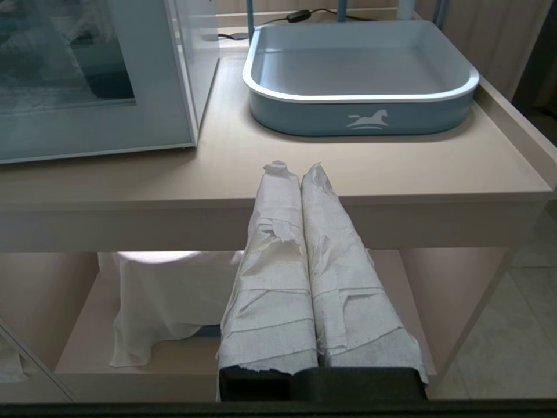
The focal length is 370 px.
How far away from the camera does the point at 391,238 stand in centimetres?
49.8

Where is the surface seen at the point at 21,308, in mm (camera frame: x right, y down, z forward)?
(-500, 193, 708)

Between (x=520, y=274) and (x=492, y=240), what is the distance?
3.999 ft

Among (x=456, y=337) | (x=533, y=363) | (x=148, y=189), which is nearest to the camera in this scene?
(x=148, y=189)

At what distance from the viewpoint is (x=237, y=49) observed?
0.780 metres

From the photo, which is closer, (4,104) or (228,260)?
(4,104)

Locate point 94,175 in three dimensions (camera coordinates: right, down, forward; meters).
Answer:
(-0.242, -0.045, 0.485)

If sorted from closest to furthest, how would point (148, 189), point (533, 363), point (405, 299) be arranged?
point (148, 189), point (405, 299), point (533, 363)

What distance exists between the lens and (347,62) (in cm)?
73.5

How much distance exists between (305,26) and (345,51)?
0.311 ft

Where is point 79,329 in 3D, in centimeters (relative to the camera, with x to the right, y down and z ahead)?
(-47.3, 28.6, 87.2)

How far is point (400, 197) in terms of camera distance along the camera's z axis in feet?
1.469

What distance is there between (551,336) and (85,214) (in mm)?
1556

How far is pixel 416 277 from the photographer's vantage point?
89.9 centimetres

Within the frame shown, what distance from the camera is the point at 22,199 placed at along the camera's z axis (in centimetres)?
45.2

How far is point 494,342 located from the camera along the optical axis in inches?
52.29

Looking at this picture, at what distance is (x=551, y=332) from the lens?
4.433 ft

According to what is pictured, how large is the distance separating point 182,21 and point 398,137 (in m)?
0.322

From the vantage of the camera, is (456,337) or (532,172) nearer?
(532,172)

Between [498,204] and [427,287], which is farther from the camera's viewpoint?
[427,287]

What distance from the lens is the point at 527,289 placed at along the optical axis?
4.811 ft

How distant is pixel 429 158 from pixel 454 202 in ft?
0.237

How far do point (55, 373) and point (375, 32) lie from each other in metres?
0.998
